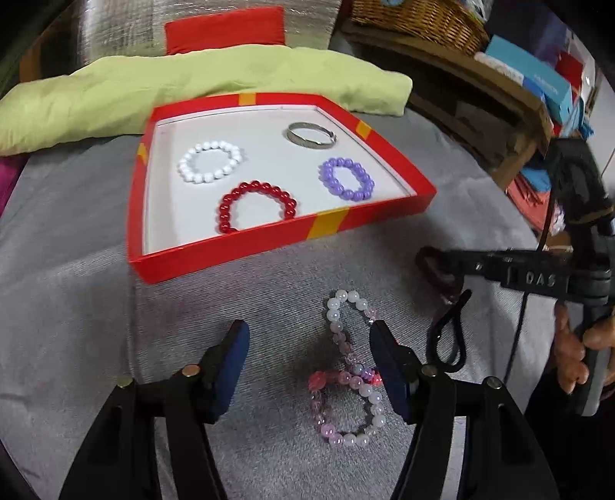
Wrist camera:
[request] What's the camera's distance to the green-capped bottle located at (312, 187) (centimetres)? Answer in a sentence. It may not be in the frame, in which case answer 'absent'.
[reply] absent
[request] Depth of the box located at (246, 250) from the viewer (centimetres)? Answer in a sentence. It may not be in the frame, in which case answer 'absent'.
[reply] The box located at (246, 250) is at a depth of 15.4 centimetres.
